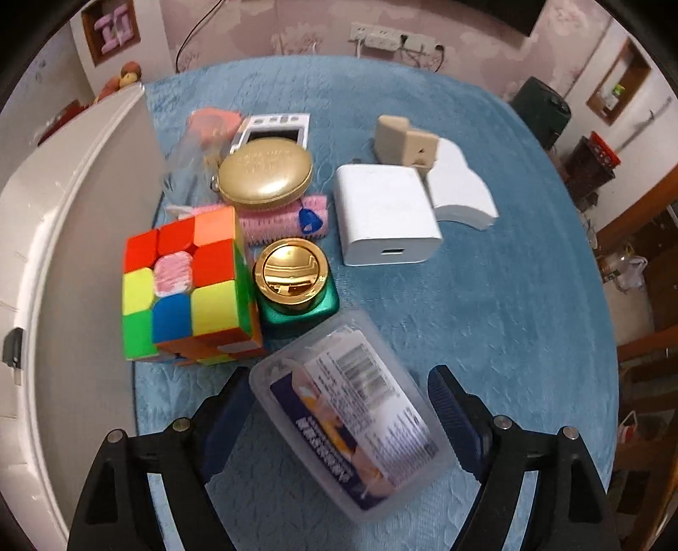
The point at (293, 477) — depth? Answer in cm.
Roughly 11.6 cm
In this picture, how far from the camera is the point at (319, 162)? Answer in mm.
Roughly 181 mm
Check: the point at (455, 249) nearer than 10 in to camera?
Yes
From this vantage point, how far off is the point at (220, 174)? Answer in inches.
Roughly 5.0 in
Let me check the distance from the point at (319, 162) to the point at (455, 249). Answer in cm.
Roughly 12.0 cm
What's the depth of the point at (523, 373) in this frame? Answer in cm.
Roughly 14.6 cm
